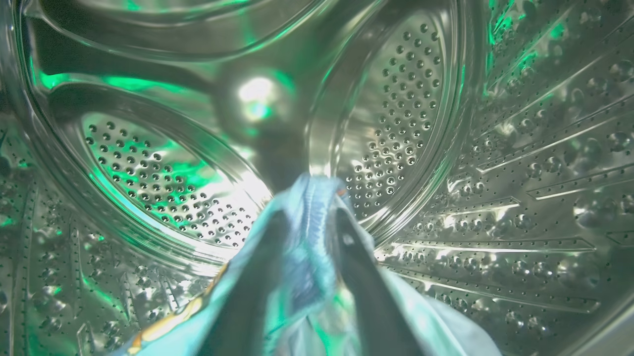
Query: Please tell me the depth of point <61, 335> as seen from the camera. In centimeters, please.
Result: 19.6 cm
